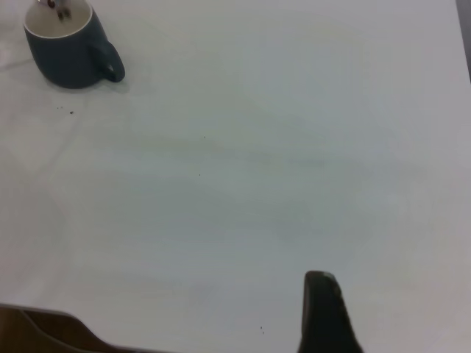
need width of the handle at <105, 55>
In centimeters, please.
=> 2.8
